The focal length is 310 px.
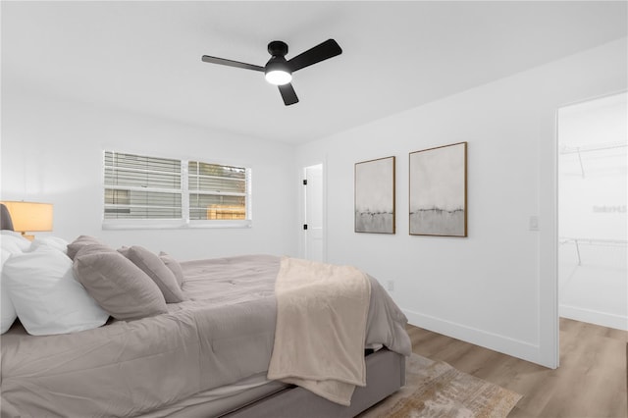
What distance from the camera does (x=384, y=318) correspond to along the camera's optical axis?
2.02 meters

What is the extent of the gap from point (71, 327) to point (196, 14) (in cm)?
192

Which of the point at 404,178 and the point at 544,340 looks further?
the point at 404,178

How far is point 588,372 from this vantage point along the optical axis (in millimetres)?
2436

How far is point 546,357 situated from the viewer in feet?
8.39

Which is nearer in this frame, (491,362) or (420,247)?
(491,362)

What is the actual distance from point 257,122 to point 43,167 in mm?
2429

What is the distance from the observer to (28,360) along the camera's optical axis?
109 centimetres

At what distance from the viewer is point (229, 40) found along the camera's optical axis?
7.57ft

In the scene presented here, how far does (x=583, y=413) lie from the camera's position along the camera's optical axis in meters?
1.93

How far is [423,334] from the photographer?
3301 millimetres

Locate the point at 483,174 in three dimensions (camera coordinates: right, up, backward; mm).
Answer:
(1662, 342, -3041)

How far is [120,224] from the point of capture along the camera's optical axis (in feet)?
12.7

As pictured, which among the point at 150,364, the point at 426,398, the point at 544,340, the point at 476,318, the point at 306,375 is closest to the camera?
the point at 150,364

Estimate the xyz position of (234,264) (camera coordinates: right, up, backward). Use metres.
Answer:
(-0.79, -0.55, -3.04)

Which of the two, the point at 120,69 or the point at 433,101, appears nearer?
the point at 120,69

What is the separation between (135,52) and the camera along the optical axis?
246cm

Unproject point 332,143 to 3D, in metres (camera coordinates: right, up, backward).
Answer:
(0.28, 1.01, -4.77)

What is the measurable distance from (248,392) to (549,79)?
10.6 ft

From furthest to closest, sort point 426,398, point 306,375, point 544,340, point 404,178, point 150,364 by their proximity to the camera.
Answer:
point 404,178, point 544,340, point 426,398, point 306,375, point 150,364

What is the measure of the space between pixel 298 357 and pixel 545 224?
2.35m

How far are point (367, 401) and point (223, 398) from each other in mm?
948

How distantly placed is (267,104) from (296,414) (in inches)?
119
